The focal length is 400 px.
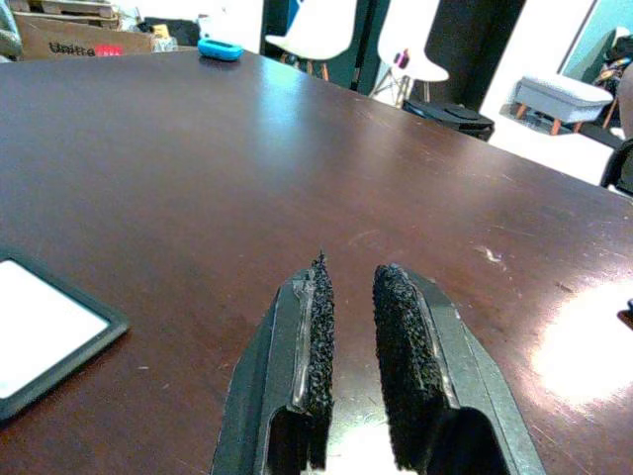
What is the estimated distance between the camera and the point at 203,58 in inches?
26.94

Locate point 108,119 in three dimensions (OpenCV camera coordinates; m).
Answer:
(-0.218, -0.119, 0.418)

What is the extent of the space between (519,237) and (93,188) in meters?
0.361

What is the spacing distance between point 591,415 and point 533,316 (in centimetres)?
7.2

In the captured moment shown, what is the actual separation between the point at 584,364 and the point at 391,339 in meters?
0.217

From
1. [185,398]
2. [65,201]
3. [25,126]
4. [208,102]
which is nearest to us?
[185,398]

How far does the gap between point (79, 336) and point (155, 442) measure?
6.8 cm

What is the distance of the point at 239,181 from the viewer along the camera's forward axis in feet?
1.172

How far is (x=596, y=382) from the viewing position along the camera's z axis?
231mm

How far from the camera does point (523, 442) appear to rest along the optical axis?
62 millimetres

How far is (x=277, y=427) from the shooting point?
6.4 centimetres

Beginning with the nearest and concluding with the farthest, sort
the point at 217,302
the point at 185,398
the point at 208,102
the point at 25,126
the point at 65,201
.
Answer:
the point at 185,398
the point at 217,302
the point at 65,201
the point at 25,126
the point at 208,102

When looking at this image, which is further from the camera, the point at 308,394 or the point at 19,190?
the point at 19,190

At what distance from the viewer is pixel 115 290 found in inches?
8.90

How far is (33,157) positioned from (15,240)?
0.120 metres

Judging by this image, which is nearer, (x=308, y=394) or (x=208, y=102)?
(x=308, y=394)

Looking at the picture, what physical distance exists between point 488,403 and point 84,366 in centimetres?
18.1

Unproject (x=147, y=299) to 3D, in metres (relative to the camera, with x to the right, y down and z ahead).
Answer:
(-0.095, 0.037, 0.225)

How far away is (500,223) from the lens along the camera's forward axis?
378 mm

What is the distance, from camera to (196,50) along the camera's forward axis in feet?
2.344

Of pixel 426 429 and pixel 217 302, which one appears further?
pixel 217 302

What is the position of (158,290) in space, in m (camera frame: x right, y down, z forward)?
(-0.092, 0.033, 0.232)

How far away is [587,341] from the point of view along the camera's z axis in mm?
259
